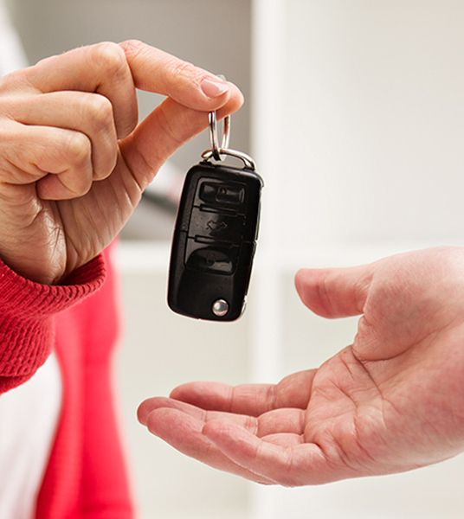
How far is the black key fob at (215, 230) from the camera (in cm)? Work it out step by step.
Opposite edges: (226, 165), (201, 319)
Actual size: about 6.8 cm
Size in the image = sqrt((226 - 201)^2 + (319 - 165)^2) = 156 px
Focal length: about 1160 px
Distance from the camera = focal length * actual size / size in the image = 1160 * 6.8 / 156 = 50.6 cm
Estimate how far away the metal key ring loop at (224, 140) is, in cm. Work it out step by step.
Opposite edges: (215, 112), (215, 160)
Actual size: about 2.1 cm
Size in the image = 160 - 112 = 48 px
Distance from the camera = focal length * actual size / size in the image = 1160 * 2.1 / 48 = 50.8 cm
